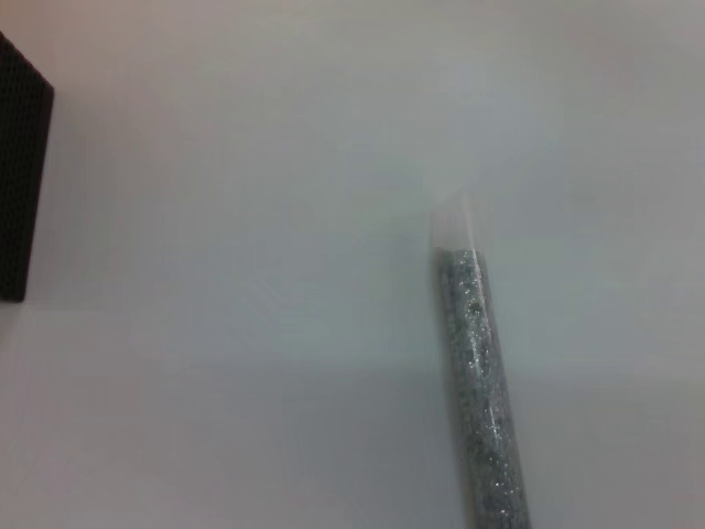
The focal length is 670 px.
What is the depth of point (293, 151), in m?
0.21
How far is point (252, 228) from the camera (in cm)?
20.8
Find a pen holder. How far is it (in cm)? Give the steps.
Pixel: (22, 187)
Endpoints: (26, 60), (26, 283)
Apparent size = 283 - 60 = 223 px
Physical size: about 6.7 cm
Depth = focal length * physical size / apparent size = 670 * 6.7 / 223 = 20.1 cm
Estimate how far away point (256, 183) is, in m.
0.21
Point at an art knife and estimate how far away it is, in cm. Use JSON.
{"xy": [476, 380], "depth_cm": 19.8}
